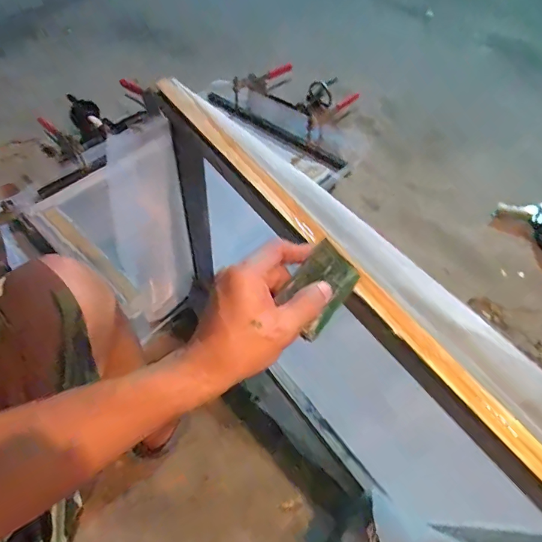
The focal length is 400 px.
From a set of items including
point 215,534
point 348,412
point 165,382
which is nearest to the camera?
point 165,382

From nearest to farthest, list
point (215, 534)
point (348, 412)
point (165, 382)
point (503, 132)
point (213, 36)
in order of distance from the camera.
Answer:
point (165, 382), point (215, 534), point (348, 412), point (213, 36), point (503, 132)

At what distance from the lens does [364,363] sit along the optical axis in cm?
87.7

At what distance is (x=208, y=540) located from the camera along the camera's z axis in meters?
0.740

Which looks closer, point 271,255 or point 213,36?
point 271,255

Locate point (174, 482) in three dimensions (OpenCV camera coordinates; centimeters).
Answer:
(-18.8, 41.4, 79.2)

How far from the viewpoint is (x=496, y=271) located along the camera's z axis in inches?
42.17

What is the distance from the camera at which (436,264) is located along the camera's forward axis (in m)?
1.101

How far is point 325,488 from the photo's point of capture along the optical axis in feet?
2.406

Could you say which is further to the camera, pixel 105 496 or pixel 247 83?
pixel 247 83

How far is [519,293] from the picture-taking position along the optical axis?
3.355 feet

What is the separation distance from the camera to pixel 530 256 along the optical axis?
43.39 inches

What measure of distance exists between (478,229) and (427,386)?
0.905 meters

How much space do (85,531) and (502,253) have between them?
1163 mm

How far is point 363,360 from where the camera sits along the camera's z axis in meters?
0.878

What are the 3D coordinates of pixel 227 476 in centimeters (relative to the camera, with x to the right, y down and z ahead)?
(-8.5, 40.2, 79.2)

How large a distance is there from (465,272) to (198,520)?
861mm

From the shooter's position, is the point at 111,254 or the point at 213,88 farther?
the point at 213,88

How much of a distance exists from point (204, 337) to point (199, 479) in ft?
2.004

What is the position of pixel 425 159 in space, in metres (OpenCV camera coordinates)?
(0.583, -0.421, 1.524)

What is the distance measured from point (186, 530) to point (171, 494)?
0.068 meters

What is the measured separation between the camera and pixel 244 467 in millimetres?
795

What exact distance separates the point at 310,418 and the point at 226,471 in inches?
7.94
